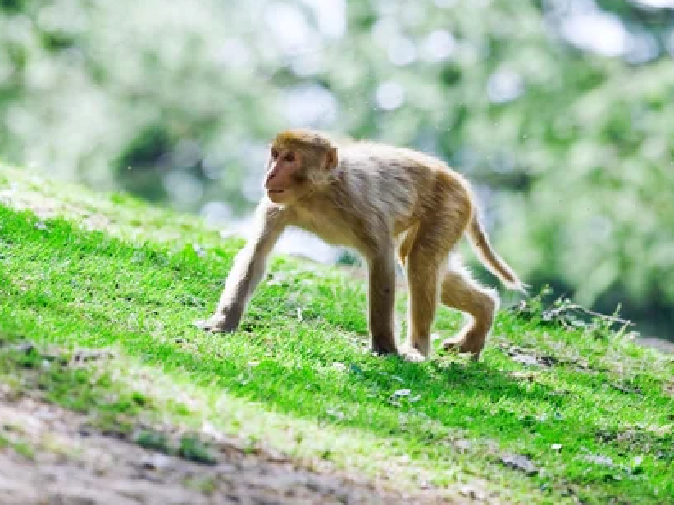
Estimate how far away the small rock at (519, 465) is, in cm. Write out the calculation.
Endpoints: (501, 456), (538, 471)
Physical span ≈ 20.2 cm
Apparent span = √((538 − 501)² + (471 − 456)²) = 40 px
Focal length ≈ 2430 px
Distance from the camera = focal length × physical span / apparent span = 2430 × 20.2 / 40 = 1227.2 cm
